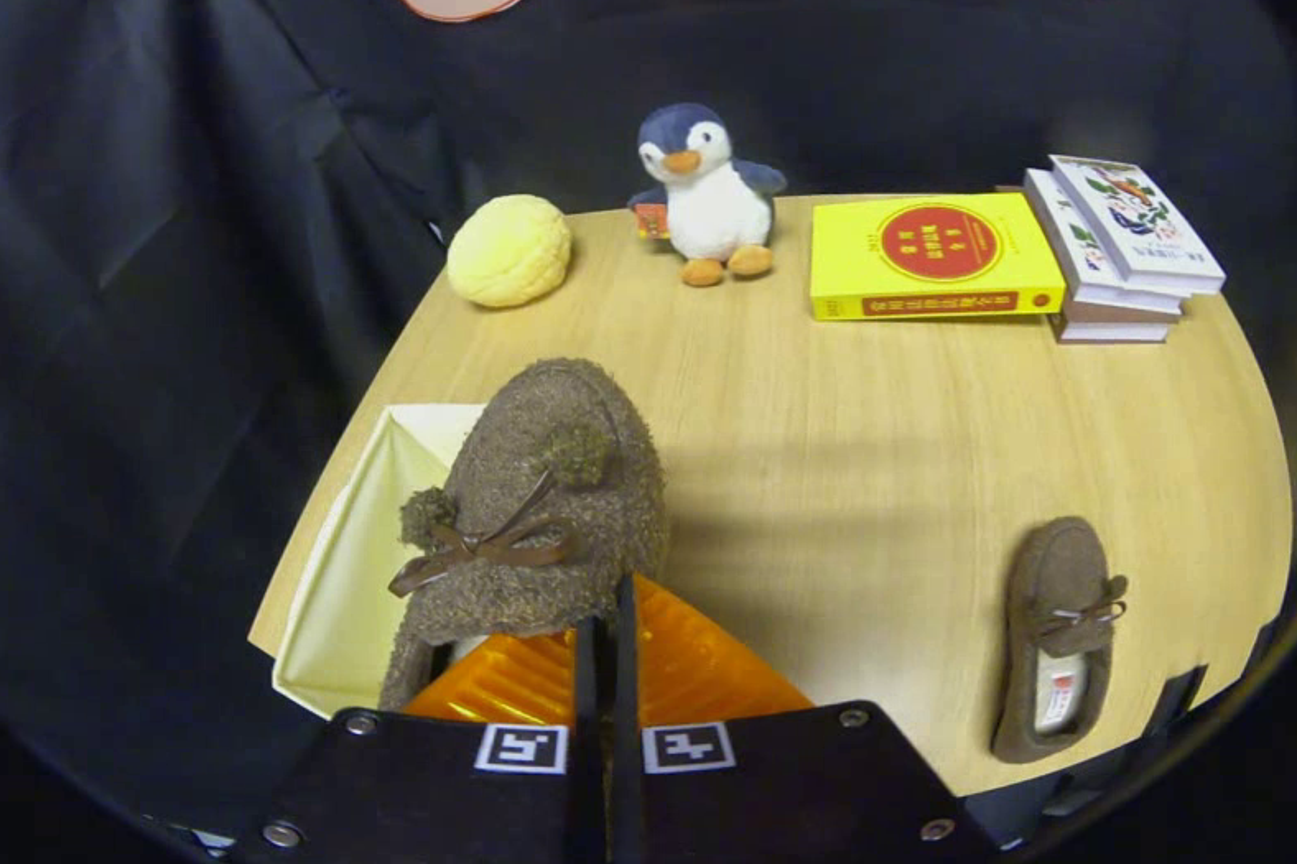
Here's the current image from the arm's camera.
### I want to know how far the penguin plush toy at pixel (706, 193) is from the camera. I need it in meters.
0.569 meters

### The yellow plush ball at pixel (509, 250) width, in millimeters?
155 millimeters

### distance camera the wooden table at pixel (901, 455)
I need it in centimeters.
41.0 centimeters

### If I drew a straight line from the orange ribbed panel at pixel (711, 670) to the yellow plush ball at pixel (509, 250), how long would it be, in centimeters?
60.7 centimeters

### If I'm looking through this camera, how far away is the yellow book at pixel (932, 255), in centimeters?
47.6 centimeters

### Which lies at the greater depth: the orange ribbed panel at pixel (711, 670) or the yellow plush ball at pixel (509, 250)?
the yellow plush ball

